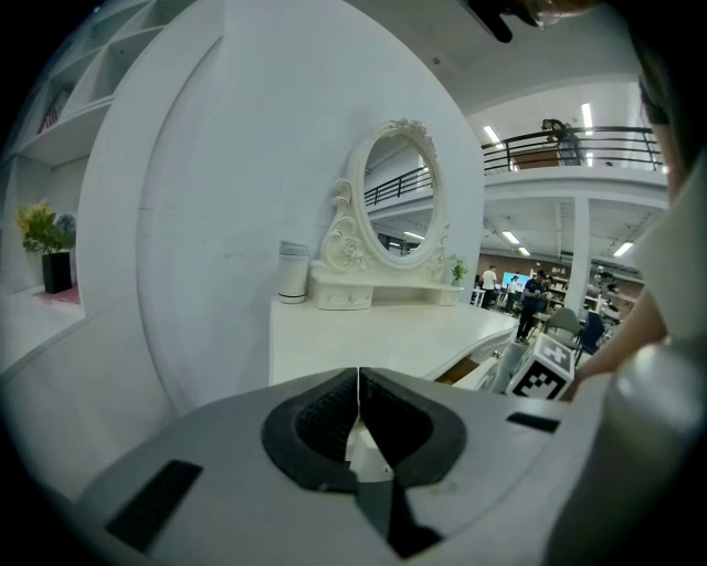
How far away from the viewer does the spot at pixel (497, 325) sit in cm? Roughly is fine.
about 51cm
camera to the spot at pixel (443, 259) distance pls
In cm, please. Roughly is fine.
about 83cm
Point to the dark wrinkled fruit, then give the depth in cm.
dark wrinkled fruit not found
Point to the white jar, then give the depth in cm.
(293, 271), 46cm
